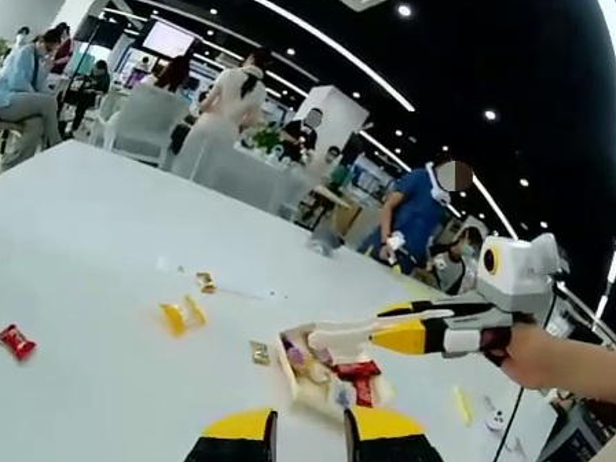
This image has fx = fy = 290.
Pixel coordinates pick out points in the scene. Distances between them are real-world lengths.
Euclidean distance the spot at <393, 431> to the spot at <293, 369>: 337 millimetres.
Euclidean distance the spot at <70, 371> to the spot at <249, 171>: 1176 millimetres.
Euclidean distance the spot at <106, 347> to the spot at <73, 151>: 759 millimetres.
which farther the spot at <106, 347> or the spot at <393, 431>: The spot at <106, 347>.
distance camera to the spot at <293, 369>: 378 millimetres.
